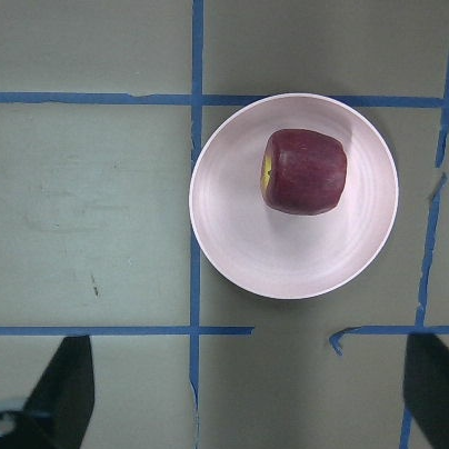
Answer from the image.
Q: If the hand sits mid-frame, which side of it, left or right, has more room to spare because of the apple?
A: left
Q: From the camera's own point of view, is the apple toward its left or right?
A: right
